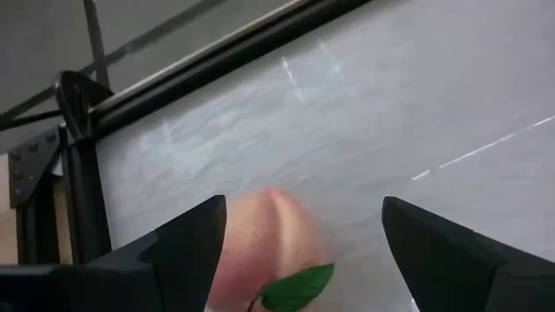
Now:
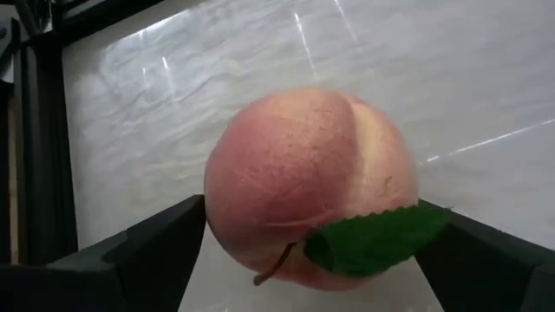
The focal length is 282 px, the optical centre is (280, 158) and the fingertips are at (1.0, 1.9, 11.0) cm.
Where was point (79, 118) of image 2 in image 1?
[113, 198]
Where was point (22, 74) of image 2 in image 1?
[69, 168]
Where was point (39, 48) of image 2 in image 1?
[80, 148]
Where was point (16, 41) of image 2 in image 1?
[63, 143]
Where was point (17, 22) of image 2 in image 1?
[64, 129]
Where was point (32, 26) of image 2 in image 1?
[76, 131]
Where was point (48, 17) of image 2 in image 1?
[87, 124]
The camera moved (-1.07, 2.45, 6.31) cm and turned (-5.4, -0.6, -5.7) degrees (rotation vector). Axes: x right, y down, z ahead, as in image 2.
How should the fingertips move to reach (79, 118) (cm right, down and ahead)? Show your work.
Match in image 1: (113, 198)
Lens distortion: small
Without the rotation = (113, 198) rotated by (5.4, 0.6, 5.7) degrees = (116, 155)
Shift in x = 116 - 79 = 37 px
Pixels from centre = 116 - 280 = -164 px
Depth = (focal length × move right - pixels from centre × move ahead) / shift = (282 × (-1.07) - (-164) × 6.31) / 37 = (-301.74 - (-1034.84)) / 37 = 733.1 / 37 = 19.8 cm
Right of the camera ≈ -14.3 cm
Down from the camera ≈ -2.9 cm
Offset = (right, down, depth) - fingertips = (-14.3, -2.9, 19.8) - (1.0, 1.9, 11.0) = (-15.3, -4.8, 8.8) cm
Between the fingers? no
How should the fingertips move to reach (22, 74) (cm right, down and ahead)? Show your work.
Match in image 1: (69, 168)
Lens distortion: small
Without the rotation = (69, 168) rotated by (5.4, 0.6, 5.7) degrees = (74, 121)
Shift in x = 74 - 22 = 52 px
Pixels from centre = 74 - 280 = -206 px
Depth = (focal length × move right - pixels from centre × move ahead) / shift = (282 × (-1.07) - (-206) × 6.31) / 52 = (-301.74 - (-1299.86)) / 52 = 998.12 / 52 = 19.2 cm
Right of the camera ≈ -17.8 cm
Down from the camera ≈ -5.8 cm
Offset = (right, down, depth) - fingertips = (-17.8, -5.8, 19.2) - (1.0, 1.9, 11.0) = (-18.8, -7.7, 8.2) cm
Between the fingers? no
